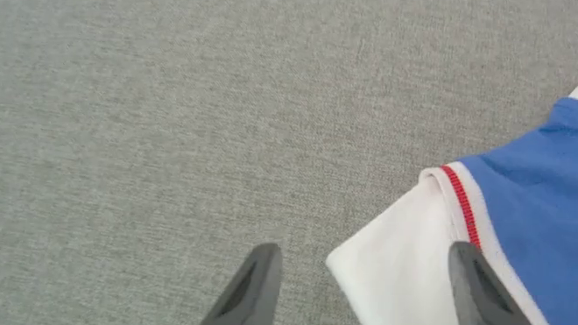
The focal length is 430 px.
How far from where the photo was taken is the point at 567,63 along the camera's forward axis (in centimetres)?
18.8

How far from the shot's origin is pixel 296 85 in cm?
19.1

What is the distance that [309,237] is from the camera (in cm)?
15.6

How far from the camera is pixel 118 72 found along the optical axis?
0.203 metres

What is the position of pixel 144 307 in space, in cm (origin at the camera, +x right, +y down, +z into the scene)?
(-4.6, 4.7, 15.1)

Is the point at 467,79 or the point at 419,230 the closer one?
the point at 419,230

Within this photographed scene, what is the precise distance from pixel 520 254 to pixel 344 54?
0.115 meters

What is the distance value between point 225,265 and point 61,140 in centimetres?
8.4

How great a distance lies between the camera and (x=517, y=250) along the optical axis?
133 millimetres

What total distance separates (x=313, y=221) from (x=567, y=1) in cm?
18.6

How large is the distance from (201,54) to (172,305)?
0.108m

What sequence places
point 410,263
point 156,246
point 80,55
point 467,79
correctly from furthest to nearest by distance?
point 80,55, point 467,79, point 156,246, point 410,263

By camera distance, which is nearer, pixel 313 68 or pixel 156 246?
pixel 156 246

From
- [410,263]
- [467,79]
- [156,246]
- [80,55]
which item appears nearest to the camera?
[410,263]

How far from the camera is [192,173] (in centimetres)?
17.3

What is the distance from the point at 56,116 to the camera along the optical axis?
19.4 centimetres

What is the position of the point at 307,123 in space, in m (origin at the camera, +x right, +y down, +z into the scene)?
(0.008, -0.015, 0.179)

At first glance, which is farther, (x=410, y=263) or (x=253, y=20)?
(x=253, y=20)

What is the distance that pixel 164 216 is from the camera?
165 mm

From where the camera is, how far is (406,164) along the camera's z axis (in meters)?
0.165

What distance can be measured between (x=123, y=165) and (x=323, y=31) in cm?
10.3

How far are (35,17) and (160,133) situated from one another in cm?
9.9

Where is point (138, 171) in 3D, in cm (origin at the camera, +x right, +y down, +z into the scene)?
(-5.4, 0.4, 17.6)
